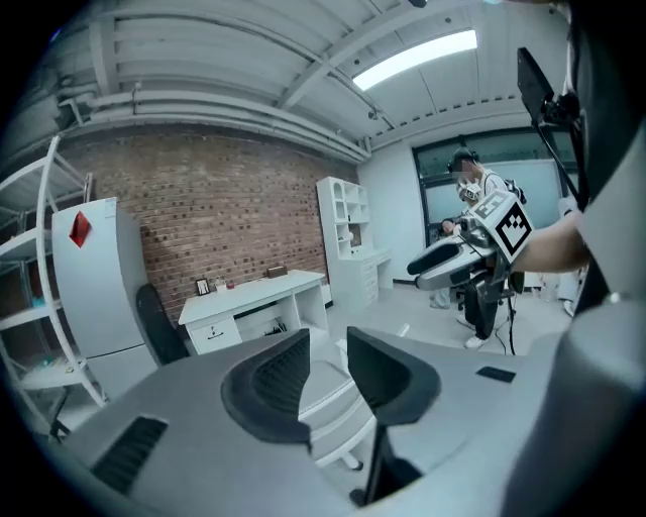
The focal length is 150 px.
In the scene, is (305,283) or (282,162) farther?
(282,162)

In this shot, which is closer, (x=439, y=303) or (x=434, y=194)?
(x=439, y=303)

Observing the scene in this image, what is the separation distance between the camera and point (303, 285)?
1278 mm

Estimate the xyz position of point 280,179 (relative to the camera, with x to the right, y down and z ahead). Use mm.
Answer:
(-558, -946, 1734)

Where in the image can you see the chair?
(331,396)

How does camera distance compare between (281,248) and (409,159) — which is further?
(409,159)

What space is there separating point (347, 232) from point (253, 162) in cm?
152.2

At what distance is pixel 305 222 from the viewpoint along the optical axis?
2.01 metres

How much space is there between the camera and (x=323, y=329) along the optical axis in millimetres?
1552

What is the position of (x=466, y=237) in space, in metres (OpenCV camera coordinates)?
(0.231, -0.029, 0.194)

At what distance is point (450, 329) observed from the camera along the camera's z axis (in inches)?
46.80

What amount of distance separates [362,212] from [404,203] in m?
0.75

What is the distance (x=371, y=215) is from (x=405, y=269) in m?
1.18

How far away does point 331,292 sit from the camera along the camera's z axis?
2252 millimetres

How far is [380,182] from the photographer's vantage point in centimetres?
259.3

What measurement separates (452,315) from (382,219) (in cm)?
193.5

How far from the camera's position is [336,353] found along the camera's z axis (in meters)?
1.26

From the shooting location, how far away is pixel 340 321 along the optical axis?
1802 millimetres
